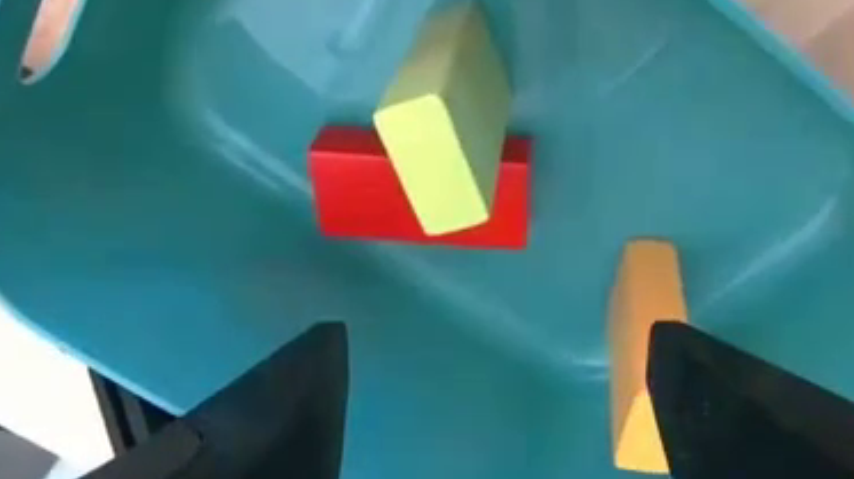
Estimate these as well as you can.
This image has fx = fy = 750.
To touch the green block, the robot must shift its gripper 7 millimetres to the left, 19 millimetres up and 48 millimetres forward.
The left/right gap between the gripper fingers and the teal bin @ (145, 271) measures 82 millimetres to the left.
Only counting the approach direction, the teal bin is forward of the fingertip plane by 79 millimetres.
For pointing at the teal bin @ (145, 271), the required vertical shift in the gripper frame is down.
